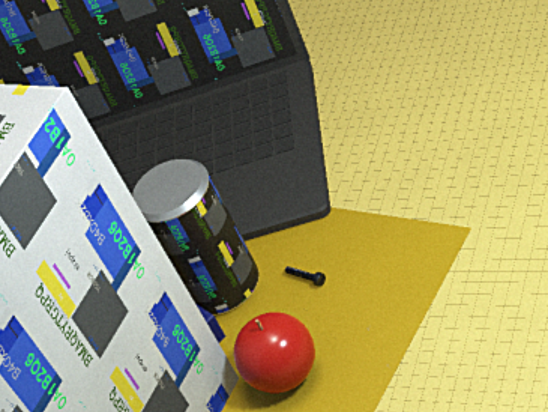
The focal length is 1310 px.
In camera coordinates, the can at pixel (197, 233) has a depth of 100.4 centimeters.
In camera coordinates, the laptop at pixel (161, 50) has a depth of 123.4 centimeters.
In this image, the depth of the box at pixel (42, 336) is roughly 81.1 centimeters.
